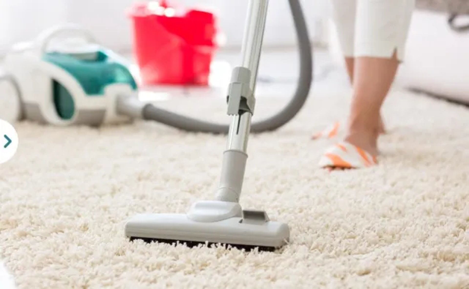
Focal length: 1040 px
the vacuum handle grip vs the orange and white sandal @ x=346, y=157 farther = The vacuum handle grip
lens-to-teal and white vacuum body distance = 2.77 m
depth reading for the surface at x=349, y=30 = 2.60 m
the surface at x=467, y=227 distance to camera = 2.01 m
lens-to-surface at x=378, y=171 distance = 2.34 m
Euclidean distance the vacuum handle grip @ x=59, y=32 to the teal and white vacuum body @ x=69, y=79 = 0.16 m
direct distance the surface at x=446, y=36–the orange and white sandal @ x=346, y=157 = 0.90 m
